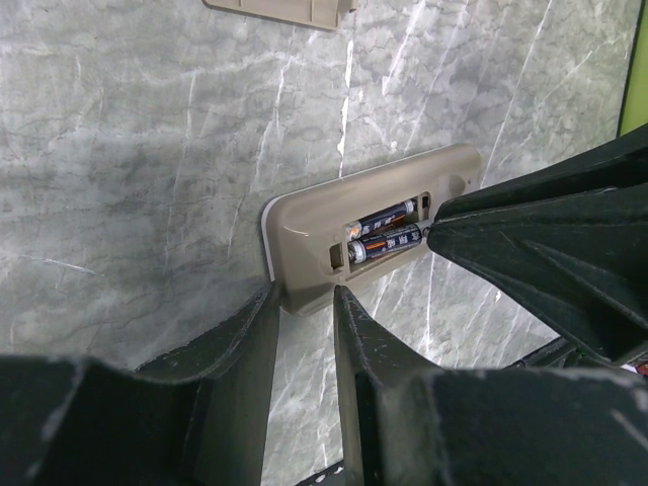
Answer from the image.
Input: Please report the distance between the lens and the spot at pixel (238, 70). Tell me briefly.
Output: Depth: 5.3 inches.
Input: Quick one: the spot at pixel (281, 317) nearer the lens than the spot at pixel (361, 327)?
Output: No
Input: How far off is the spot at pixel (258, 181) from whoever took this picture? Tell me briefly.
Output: Around 5.9 inches.
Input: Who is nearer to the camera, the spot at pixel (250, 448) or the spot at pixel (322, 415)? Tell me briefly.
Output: The spot at pixel (250, 448), it seems.
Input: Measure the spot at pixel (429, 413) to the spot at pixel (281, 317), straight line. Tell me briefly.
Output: Looks like 5.6 inches.
